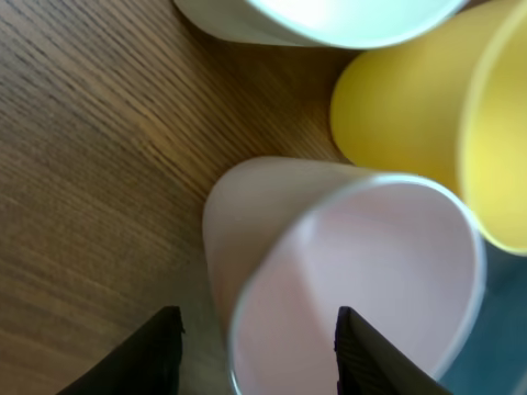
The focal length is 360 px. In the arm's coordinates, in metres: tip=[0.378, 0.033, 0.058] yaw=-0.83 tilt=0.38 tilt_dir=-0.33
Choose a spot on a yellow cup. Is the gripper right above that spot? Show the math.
Yellow cup: pixel (471, 108)
Where the gripper would land: (210, 238)
Offset right in the picture ≈ 0.051 m
Offset up in the picture ≈ 0.057 m
Picture right, in the arm's axes = (cos(yaw), sin(yaw)) = (cos(-0.83), sin(-0.83)) = (0.675, -0.738)
Picture up, in the arm's axes = (-sin(yaw), cos(yaw)) = (0.738, 0.675)
Move = offset right × picture right + offset up × picture up = 0.051 × (0.675, -0.738) + 0.057 × (0.738, 0.675) = (0.076, 0.001) m
New position = tip + move = (0.378, 0.033) + (0.076, 0.001) = (0.454, 0.034) m
Distance to move = √(0.076² + 0.001²) = 0.076 m
Lined up (within 0.02 m)? 0.076 ≥ 0.02, so no
